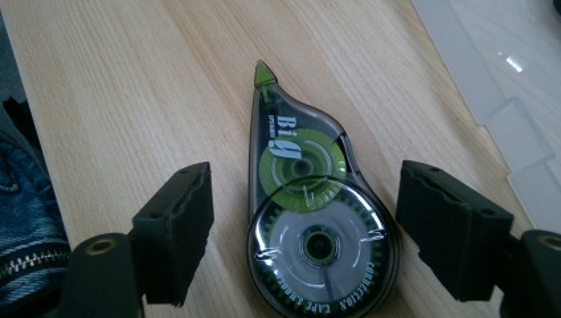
Between pixel (355, 179) and pixel (78, 41), the one more in the foreground is pixel (355, 179).
Between pixel (172, 207) and pixel (402, 202), the one more in the foreground is pixel (172, 207).
The camera sees pixel (328, 113) at a depth of 12 cm.
The distance between the lens and pixel (127, 149) is 13 cm.
Between pixel (355, 179) and pixel (328, 113), the distance is 4 cm.
The distance from the camera to pixel (94, 133) is 13 cm.
The 3D distance between pixel (402, 202) and pixel (172, 207) comes to 6 cm.
